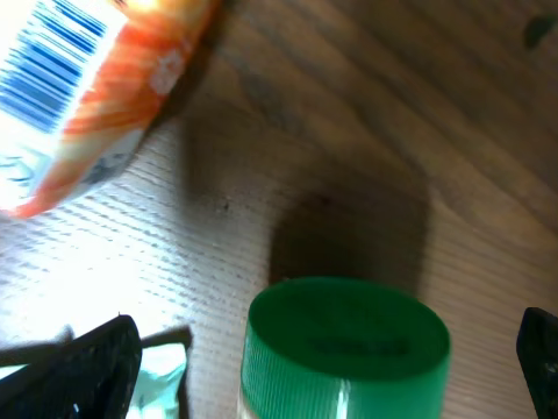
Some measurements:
[request] To grab the barcode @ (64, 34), should the gripper move toward the left or right side of the image?
[reply] Left
[request] If a curtain were drawn across the photo starting from the left edge, would the barcode be hidden before the centre is?
[reply] Yes
